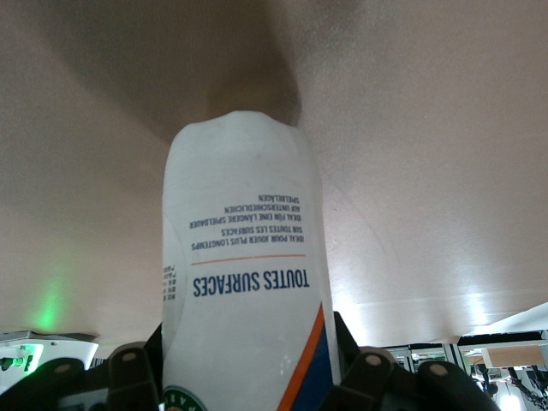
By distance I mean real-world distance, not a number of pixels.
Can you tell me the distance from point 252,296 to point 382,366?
4.9 cm

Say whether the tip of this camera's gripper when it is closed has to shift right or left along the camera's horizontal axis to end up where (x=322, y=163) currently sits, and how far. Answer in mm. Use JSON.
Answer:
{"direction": "right", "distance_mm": 38}

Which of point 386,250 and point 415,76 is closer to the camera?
point 415,76

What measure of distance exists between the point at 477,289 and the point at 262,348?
0.526 meters

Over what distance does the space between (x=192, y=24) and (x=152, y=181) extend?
11.1 centimetres

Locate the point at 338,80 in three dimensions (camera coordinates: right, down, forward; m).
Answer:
(0.028, -0.057, 0.147)

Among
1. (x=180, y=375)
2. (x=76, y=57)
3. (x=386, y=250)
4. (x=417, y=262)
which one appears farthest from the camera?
(x=417, y=262)

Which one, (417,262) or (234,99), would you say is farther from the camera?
(417,262)

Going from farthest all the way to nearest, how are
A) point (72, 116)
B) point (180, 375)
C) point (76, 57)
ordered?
point (72, 116), point (76, 57), point (180, 375)

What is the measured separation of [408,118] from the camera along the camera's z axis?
0.561 feet

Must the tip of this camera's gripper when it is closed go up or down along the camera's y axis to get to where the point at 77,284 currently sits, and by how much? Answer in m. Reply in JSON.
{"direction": "down", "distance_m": 0.026}

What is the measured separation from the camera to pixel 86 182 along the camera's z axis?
0.678ft

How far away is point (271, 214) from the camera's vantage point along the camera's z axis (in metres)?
0.122

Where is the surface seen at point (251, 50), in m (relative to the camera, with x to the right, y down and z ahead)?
(-0.010, -0.063, 0.132)

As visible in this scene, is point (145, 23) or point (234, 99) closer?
point (145, 23)

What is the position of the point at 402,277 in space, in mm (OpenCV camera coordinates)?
(163, 90, 431)

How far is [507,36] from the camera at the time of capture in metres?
0.132

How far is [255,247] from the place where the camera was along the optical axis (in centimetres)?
11.7

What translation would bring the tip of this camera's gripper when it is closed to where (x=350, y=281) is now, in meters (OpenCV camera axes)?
(0.106, 0.031, 0.266)

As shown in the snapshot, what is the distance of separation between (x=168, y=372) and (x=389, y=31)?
0.149m

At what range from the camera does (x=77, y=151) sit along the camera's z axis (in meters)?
0.180

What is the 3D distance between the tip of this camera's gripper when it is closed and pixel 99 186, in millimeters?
136

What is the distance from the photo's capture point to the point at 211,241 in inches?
4.62

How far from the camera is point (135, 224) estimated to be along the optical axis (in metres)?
0.260

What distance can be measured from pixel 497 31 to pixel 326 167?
10.4cm

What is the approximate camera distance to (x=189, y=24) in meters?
0.121

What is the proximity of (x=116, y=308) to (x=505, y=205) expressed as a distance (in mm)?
508
